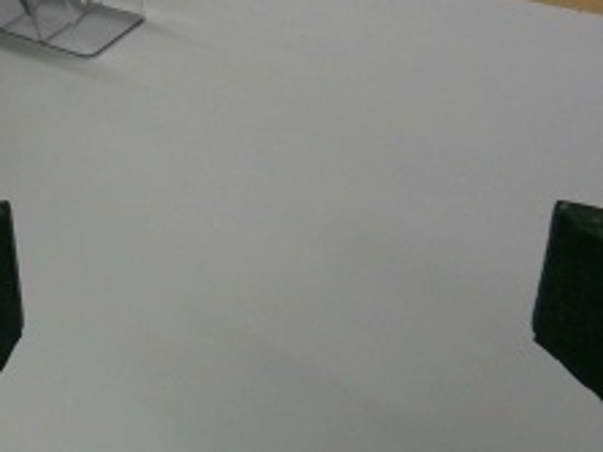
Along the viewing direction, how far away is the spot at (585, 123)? 309 mm, roughly.
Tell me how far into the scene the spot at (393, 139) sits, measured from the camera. It's 298 mm away.
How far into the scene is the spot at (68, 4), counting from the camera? 319 mm from the camera.
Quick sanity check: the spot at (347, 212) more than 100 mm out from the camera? Yes.
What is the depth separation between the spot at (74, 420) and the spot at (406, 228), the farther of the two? The spot at (406, 228) sits 64 mm further back.
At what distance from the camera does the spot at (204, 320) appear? I'd say 223 mm.
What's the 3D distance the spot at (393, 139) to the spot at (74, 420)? Just about 194 mm.
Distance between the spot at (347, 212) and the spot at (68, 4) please Roughly 204 mm.
